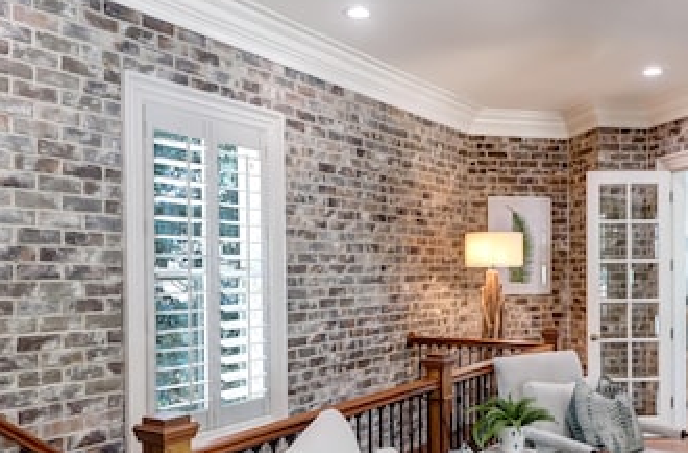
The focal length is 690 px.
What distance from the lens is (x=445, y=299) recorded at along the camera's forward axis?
19.2 ft

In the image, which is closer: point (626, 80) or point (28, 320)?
point (28, 320)

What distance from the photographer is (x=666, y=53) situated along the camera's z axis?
4.54 metres

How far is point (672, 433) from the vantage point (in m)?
3.53

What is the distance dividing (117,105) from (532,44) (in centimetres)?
254

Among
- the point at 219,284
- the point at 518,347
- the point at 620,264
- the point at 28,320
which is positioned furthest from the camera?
the point at 620,264

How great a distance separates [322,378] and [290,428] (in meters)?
2.11

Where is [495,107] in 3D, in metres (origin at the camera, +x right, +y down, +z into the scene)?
(1.35, -1.04, 6.09)

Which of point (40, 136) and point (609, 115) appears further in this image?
point (609, 115)

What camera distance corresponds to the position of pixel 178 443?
6.69 ft

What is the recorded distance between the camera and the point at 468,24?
4.12 m

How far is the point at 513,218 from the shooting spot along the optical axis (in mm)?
6183

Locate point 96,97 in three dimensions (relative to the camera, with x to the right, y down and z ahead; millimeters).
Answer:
(-1104, -577, 3361)

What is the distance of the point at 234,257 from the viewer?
400cm

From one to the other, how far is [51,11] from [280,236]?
170cm

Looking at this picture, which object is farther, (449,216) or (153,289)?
(449,216)

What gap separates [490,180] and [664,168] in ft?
4.89

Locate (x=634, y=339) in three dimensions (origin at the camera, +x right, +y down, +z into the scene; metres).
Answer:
(2.50, 0.96, 5.66)

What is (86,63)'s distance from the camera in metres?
3.33

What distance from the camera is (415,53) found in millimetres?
4701

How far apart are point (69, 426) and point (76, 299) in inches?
21.8

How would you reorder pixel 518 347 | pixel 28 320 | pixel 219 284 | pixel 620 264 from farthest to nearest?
1. pixel 620 264
2. pixel 518 347
3. pixel 219 284
4. pixel 28 320

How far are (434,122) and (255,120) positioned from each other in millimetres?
2066
